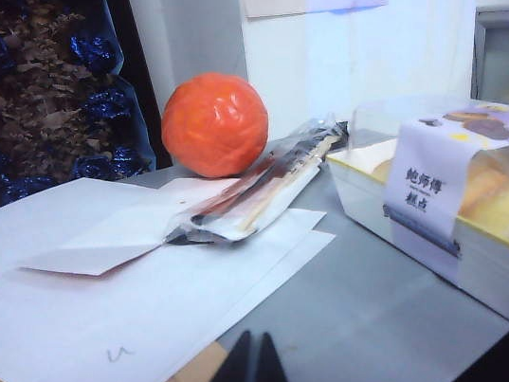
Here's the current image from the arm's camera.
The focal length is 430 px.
[request] In the camera's view, which way, left or right, should the orange ball near [215, 123] be pushed to move it away from the gripper?
[reply] Left.
[request] If the box near [470, 213] were pushed sideways toward the image's middle, would it go right or left?
[reply] Left.
[request] If pixel rows were numbered from the bottom of the photo upward, which of the wrapped packet near [263, 189] or the orange ball near [215, 123] would sit on a lower-numbered row?
[reply] The wrapped packet.
